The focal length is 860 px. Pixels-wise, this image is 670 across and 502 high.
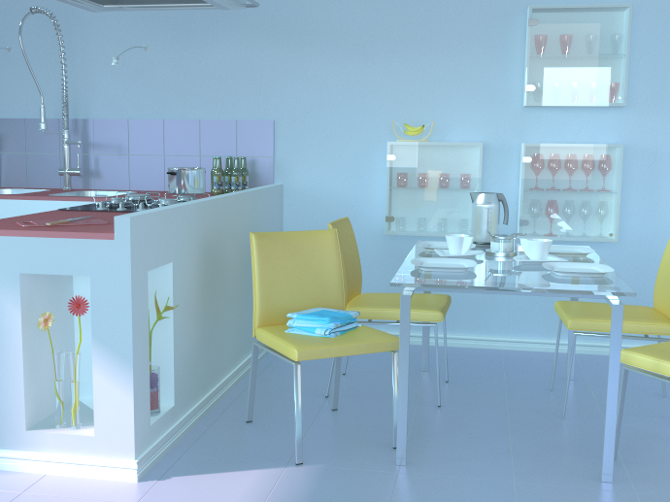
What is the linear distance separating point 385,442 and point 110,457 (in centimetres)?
93

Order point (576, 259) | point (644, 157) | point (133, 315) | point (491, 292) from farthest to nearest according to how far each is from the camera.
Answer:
1. point (644, 157)
2. point (576, 259)
3. point (491, 292)
4. point (133, 315)

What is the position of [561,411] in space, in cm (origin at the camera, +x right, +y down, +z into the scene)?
(87, 62, 333)

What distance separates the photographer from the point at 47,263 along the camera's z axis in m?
2.54

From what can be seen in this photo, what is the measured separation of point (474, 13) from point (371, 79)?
58 centimetres

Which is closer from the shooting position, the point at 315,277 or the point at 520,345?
the point at 315,277

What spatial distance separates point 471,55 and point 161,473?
253cm

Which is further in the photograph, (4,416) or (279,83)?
(279,83)

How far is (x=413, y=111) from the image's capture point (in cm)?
425

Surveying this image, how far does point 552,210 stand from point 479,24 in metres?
0.95

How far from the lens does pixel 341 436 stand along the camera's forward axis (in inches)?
118

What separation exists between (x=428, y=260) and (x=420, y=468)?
749 millimetres

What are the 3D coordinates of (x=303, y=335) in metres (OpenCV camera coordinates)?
(-0.11, 0.28, 2.87)

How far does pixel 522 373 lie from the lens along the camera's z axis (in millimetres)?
3872

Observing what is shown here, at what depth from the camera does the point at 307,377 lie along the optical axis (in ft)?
12.3

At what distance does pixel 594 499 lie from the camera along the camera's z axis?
2.51m

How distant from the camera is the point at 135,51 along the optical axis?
4451 millimetres

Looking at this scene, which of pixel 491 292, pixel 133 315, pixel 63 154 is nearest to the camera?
pixel 133 315

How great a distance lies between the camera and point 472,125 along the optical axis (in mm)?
4216

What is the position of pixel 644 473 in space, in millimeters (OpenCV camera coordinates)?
(972, 700, 2719)

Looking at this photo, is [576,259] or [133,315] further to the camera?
[576,259]

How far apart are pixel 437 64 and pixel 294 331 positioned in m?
1.86

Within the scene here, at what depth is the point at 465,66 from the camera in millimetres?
4185
